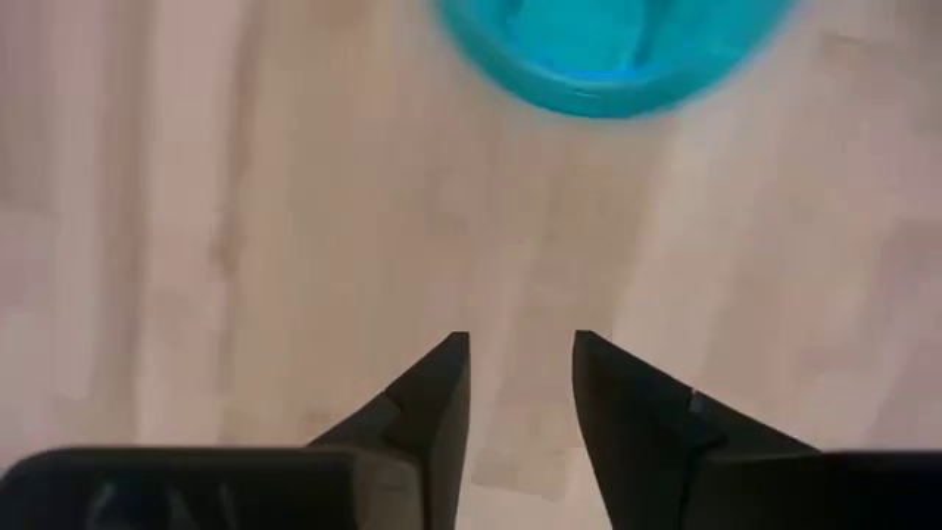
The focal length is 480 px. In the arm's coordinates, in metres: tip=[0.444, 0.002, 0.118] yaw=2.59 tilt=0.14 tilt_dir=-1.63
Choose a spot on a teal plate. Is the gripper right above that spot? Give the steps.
Teal plate: pixel (596, 58)
Spot straight below the gripper: (512, 248)
Error right in the picture ≈ 0.032 m
Error up in the picture ≈ 0.081 m
Picture right, in the arm's axes = (cos(yaw), sin(yaw)) = (cos(2.59), sin(2.59)) = (-0.852, 0.524)
Picture up, in the arm's axes = (-sin(yaw), cos(yaw)) = (-0.524, -0.852)
Move = error right × picture right + error up × picture up = 0.032 × (-0.852, 0.524) + 0.081 × (-0.524, -0.852) = (-0.070, -0.052) m
Target = tip + move = (0.444, 0.002) + (-0.070, -0.052) = (0.374, -0.050) m
Length of the move = √((-0.070)² + (-0.052)²) = 0.087 m
Lined up (within 0.02 m)? 0.087 ≥ 0.02, so no
